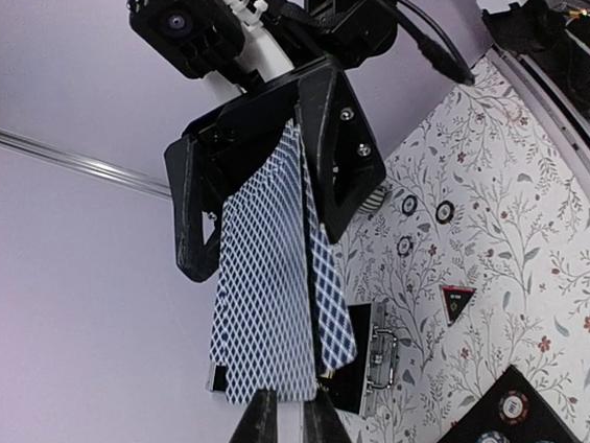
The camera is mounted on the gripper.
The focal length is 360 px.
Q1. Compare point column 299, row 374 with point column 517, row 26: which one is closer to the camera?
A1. point column 299, row 374

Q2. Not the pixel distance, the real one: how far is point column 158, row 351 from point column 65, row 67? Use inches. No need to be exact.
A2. 25

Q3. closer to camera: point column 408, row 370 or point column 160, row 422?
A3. point column 408, row 370

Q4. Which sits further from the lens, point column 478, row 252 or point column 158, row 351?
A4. point column 158, row 351

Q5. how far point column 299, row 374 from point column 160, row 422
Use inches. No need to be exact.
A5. 26

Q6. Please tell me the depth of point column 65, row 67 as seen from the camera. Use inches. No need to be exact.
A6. 23

